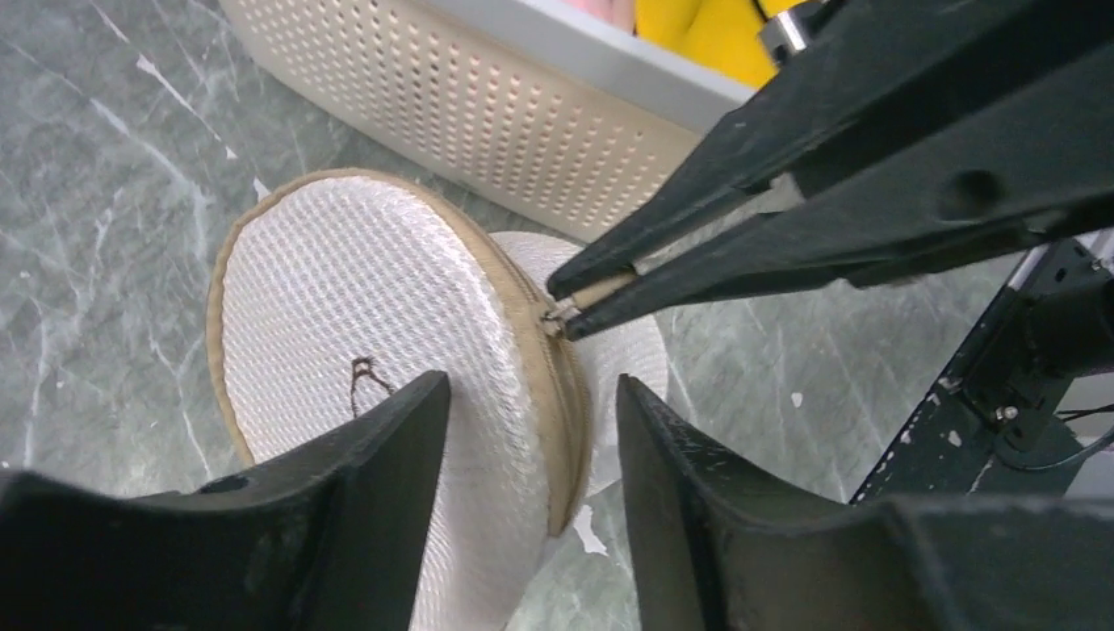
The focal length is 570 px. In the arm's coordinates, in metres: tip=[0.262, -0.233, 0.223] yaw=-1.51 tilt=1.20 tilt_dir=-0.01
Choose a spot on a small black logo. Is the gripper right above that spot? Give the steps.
Small black logo: at (364, 362)
Going straight down, the gripper lands at: (532, 385)
Gap right in the image ~ -0.046 m
Gap up in the image ~ 0.010 m
Image right, in the arm's axes = (cos(yaw), sin(yaw)) = (cos(-1.51), sin(-1.51)) = (0.061, -0.998)
Image up, in the arm's axes = (-sin(yaw), cos(yaw)) = (0.998, 0.061)
Move = gap right * image right + gap up * image up = -0.046 * (0.061, -0.998) + 0.010 * (0.998, 0.061) = (0.007, 0.047) m
Target = tip + move = (0.262, -0.233) + (0.007, 0.047) = (0.269, -0.186) m
Distance to move = sqrt(0.007**2 + 0.047**2) = 0.048 m
Lined up (within 0.02 m)? 0.048 >= 0.02, so no
